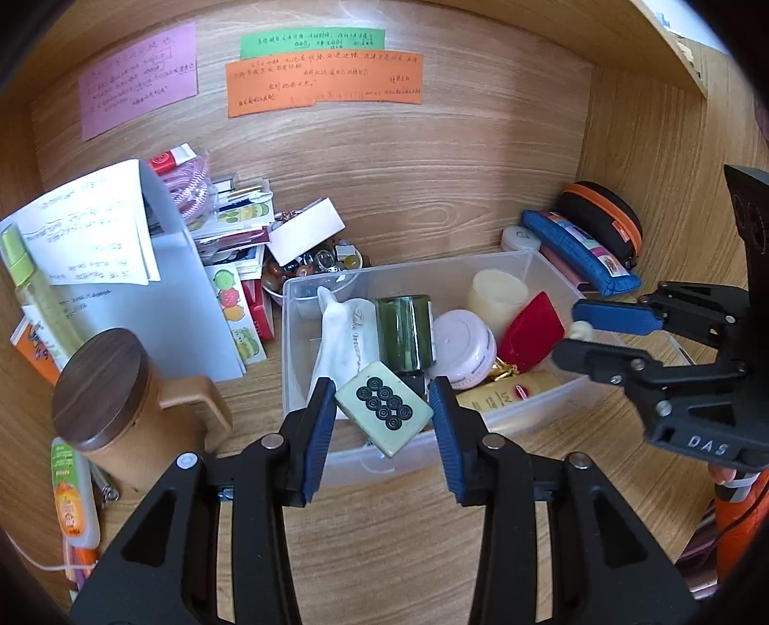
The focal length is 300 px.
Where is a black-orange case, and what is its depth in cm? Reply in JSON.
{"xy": [603, 217], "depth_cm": 32.2}
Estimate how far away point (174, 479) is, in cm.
5.4
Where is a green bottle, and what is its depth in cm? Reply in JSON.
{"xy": [403, 332], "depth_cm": 20.0}
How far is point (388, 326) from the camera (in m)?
0.20
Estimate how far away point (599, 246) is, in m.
0.33
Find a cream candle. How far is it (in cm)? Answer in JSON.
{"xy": [498, 298], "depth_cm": 23.4}
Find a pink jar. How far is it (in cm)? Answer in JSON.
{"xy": [464, 342], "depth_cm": 21.2}
